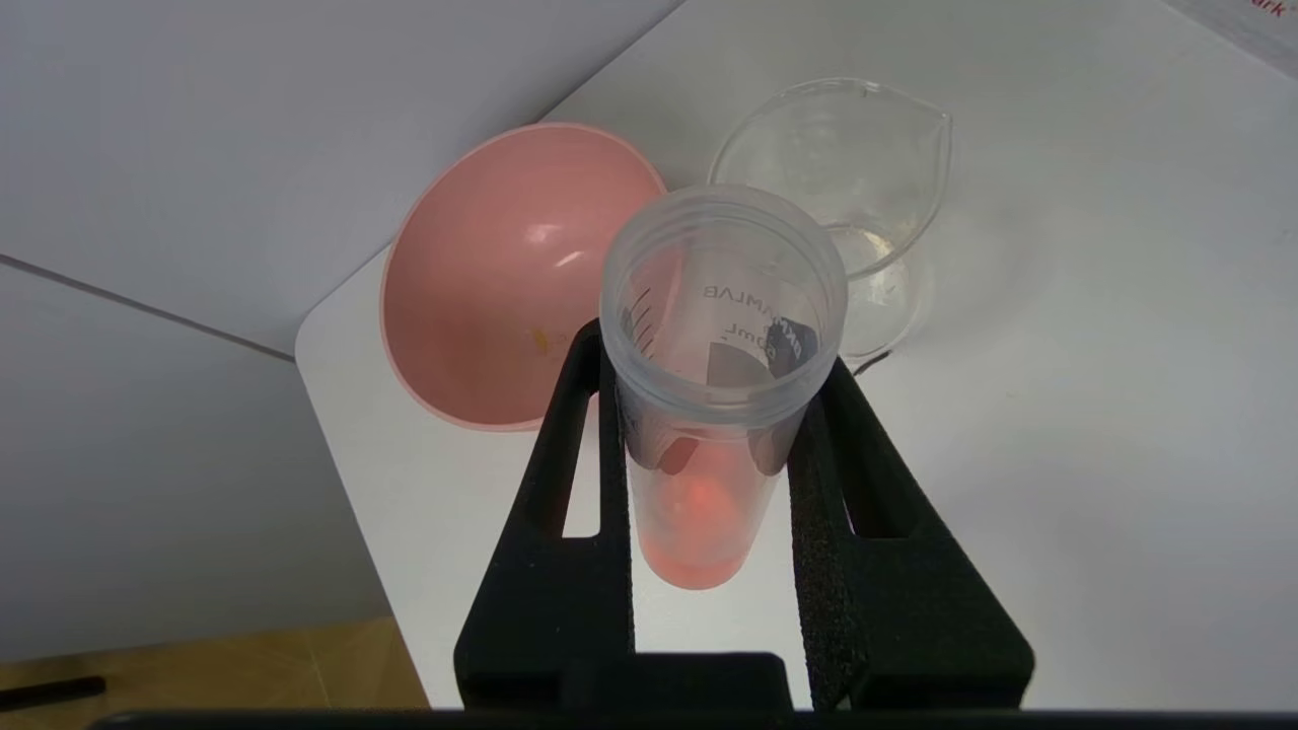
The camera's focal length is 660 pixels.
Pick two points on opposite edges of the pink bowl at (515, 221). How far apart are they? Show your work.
Physical size ≈ 14.8 cm
Edge pixels: (427, 406), (578, 125)
Size in the image = sqrt((578 - 427)^2 + (406 - 125)^2) = 319 px
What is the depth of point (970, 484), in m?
0.280
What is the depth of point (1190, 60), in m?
0.297
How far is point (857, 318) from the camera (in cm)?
31.3
